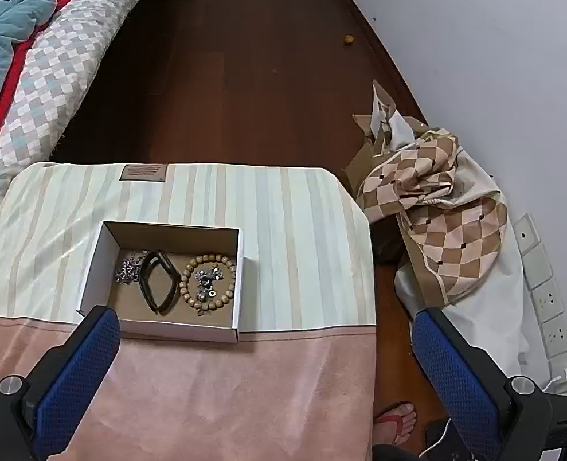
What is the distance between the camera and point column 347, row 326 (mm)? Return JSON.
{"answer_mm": 422}
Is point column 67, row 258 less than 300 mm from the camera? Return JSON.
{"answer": false}
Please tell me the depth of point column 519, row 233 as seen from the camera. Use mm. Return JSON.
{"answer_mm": 741}
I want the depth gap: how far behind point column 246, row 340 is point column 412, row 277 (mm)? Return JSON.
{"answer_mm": 417}
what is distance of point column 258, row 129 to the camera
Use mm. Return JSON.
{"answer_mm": 1206}
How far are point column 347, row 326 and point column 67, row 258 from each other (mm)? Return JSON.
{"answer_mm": 386}
